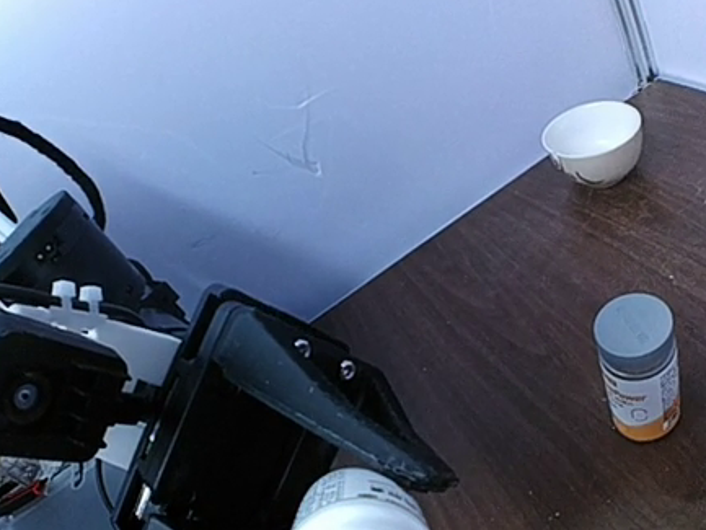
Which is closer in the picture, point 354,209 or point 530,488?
point 530,488

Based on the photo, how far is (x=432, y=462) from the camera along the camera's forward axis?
0.130m

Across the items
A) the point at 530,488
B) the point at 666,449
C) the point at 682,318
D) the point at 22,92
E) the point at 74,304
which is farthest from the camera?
the point at 22,92

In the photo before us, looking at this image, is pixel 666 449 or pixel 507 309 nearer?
pixel 666 449

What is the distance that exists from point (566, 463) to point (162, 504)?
316 millimetres

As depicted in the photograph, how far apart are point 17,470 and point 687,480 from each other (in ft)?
2.905

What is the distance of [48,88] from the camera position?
1.695 feet

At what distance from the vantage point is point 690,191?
19.87 inches

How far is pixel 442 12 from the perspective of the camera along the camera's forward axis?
2.054 feet

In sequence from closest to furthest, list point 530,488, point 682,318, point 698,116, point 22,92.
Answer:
point 530,488 < point 682,318 < point 22,92 < point 698,116

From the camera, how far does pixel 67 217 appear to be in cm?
21.5

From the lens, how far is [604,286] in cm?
48.1

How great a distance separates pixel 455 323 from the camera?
548 millimetres

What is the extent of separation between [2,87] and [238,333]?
52.4 cm

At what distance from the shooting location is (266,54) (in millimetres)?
585

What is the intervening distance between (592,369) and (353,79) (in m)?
0.417

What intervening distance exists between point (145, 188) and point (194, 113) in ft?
0.335

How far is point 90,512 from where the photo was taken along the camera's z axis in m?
0.595

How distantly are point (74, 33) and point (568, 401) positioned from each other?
1.957 feet

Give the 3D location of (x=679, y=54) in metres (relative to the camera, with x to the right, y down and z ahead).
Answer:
(0.463, -0.306, 0.659)

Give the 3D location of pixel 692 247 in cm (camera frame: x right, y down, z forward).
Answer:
(32.0, -2.0, 45.6)

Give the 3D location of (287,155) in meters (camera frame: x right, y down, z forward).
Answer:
(-0.077, -0.129, 0.643)

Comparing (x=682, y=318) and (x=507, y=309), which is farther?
(x=507, y=309)
